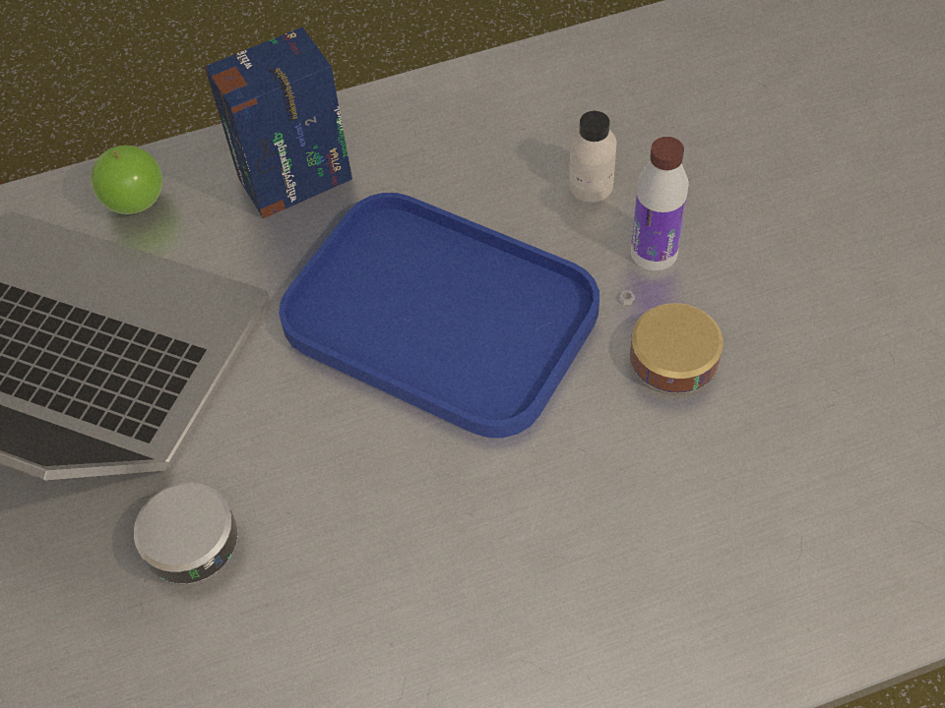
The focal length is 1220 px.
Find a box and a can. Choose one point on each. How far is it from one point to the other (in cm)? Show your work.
Box: at (282, 121), depth ≈ 119.7 cm
Can: at (185, 533), depth ≈ 105.0 cm
Gap in the image plane ≈ 38.8 cm
Depth gap = 119.7 − 105.0 = 14.7 cm
Straight-line distance = √(gap in the image plane² + depth gap²) = √(38.8² + 14.7²) = 41.5 cm
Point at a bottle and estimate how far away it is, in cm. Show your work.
Location: (593, 158)
Edges: (569, 155), (615, 157)
Apparent size = √((615 − 569)² + (157 − 155)²) = 46 px
Physical size ≈ 4.6 cm
Distance = focal length × physical size ÷ apparent size = 1220 × 4.6 ÷ 46 = 122.0 cm
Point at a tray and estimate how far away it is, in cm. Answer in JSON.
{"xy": [442, 313], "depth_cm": 120.6}
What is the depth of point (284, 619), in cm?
104.0
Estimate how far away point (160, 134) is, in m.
2.58
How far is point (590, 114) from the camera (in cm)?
122.0
